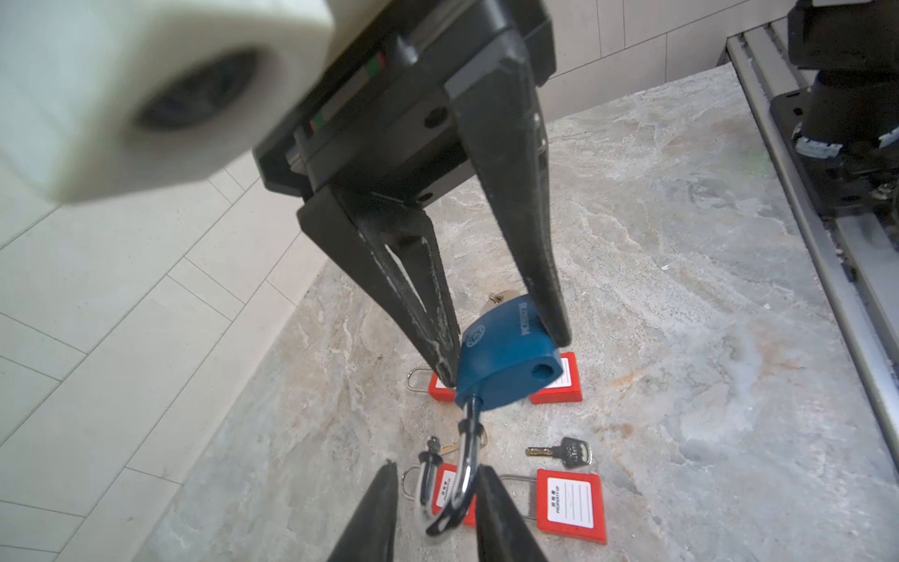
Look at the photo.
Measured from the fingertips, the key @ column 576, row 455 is 9 inches away.
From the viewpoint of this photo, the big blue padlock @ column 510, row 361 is 4 inches away.
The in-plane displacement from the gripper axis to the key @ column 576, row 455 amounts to 5 inches to the right and 5 inches down.
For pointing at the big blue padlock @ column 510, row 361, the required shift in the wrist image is up.
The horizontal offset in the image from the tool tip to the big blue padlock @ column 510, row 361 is 1 inch right.
